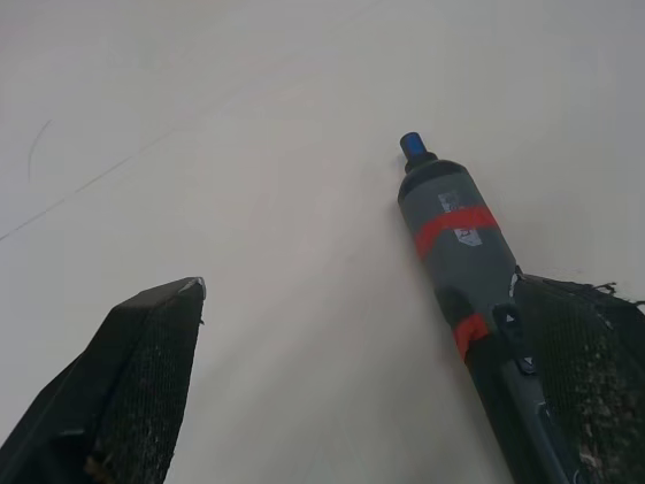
Q1. Distance of the screwdriver at pixel column 460, row 243 from the lens? Tell me briefly.
A1. It's roughly 168 millimeters from the lens.

Q2. I want to know how far the point at column 53, row 227 is from the camera. Tell me briefly.
A2. About 249 millimeters.

Q3. is the point at column 494, row 231 closer than 80 millimeters to the camera
Reply YES or NO.
A3. NO.

Q4. Looking at this photo, what's the depth of the point at column 427, row 207? Tell me briefly.
A4. Close to 180 millimeters.

Q5. In three-dimensional space, how far apart are the screwdriver at pixel column 460, row 243 and the point at column 548, row 477? Tell me briefly.
A5. roughly 80 millimeters

Q6. Estimate the camera's range to the point at column 273, row 73. Tell me briefly.
A6. Maybe 276 millimeters.

Q7. How far back from the lens is the point at column 548, row 477? Tell me briefly.
A7. Around 124 millimeters.

Q8. When you look at this picture and think about how far things are from the camera, which would you say is nearer, the point at column 422, row 300 or the point at column 153, row 333? Tell me briefly.
A8. That would be the point at column 153, row 333.

